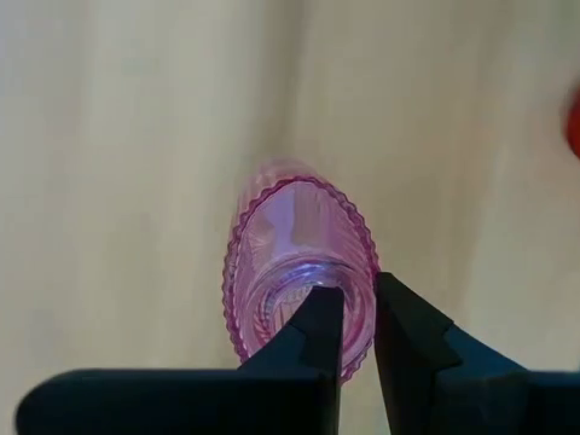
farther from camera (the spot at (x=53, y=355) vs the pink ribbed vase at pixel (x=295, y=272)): the spot at (x=53, y=355)
